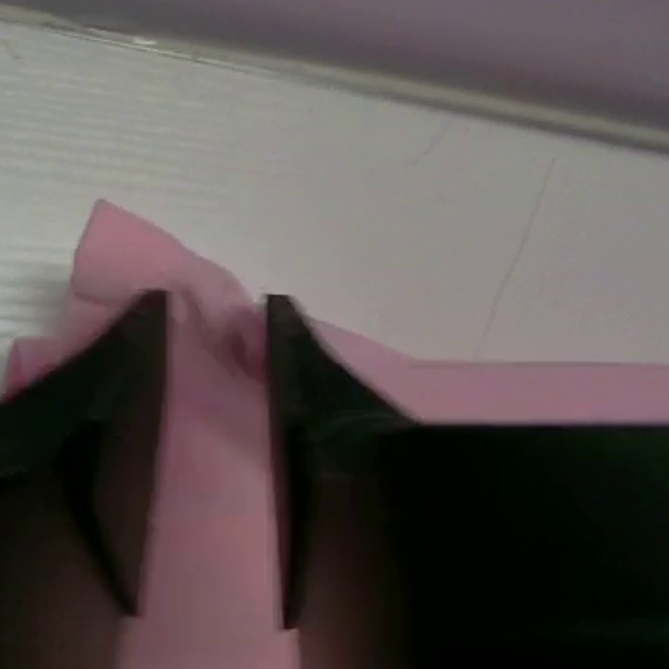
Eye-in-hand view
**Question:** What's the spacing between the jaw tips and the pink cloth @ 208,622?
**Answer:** 97 mm

